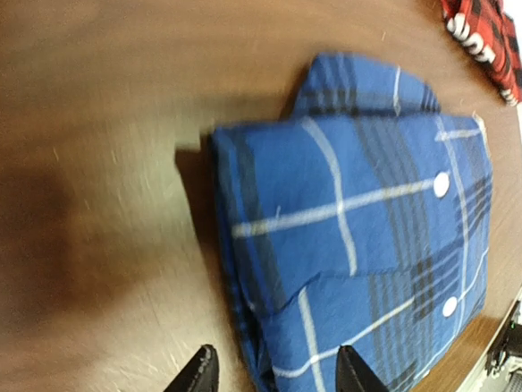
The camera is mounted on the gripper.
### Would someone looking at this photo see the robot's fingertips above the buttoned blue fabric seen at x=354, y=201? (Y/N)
N.

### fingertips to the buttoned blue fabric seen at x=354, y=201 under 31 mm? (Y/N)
N.

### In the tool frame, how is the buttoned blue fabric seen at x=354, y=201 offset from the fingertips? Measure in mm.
35 mm to the right / 32 mm up / 61 mm forward.

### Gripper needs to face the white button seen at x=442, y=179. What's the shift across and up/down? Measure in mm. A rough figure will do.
109 mm to the right / 28 mm up.

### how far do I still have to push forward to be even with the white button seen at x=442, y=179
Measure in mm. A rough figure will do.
108 mm.

